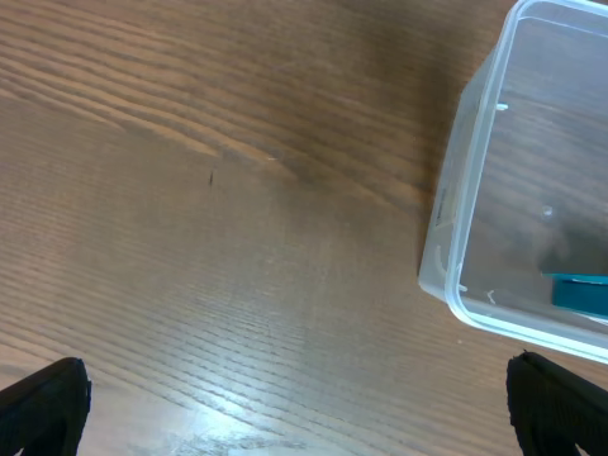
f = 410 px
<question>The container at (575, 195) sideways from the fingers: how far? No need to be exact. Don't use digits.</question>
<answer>twenty centimetres right</answer>
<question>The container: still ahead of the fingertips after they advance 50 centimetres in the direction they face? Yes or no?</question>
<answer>no</answer>
